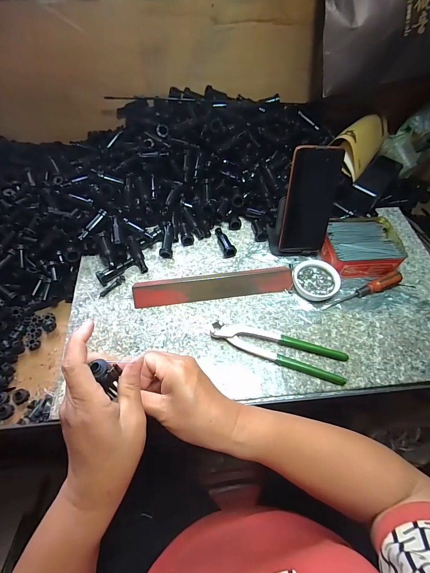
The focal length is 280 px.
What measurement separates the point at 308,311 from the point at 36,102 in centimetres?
71.9

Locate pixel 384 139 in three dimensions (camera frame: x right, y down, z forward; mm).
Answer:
(405, -350, 675)

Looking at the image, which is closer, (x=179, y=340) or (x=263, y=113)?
(x=179, y=340)

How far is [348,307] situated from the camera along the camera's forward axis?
18.33 inches

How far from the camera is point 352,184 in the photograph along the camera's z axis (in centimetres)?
54.9

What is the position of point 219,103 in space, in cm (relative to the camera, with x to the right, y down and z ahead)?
(1.0, -38.7, 59.7)

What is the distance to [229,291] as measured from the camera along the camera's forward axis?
1.534 feet

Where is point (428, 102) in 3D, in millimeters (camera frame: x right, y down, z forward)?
(466, -402, 617)

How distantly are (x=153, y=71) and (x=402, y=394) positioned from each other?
1050 millimetres

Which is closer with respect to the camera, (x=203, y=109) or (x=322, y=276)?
(x=322, y=276)

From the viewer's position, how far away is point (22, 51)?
0.555 meters

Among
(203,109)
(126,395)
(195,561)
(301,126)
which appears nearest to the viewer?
(126,395)

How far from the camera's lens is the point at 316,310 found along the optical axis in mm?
461

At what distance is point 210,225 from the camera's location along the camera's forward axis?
1.806 feet

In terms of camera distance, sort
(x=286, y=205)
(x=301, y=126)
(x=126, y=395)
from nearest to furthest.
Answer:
1. (x=126, y=395)
2. (x=286, y=205)
3. (x=301, y=126)

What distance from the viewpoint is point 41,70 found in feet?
1.901

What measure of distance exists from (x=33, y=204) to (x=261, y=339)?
45.6 cm

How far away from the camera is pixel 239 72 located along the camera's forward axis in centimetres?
59.3

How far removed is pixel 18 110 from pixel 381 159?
788 millimetres

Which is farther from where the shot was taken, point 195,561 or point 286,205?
point 286,205

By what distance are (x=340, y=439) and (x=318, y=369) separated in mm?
118

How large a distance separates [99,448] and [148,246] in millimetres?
372

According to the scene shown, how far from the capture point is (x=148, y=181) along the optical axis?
1.781 ft
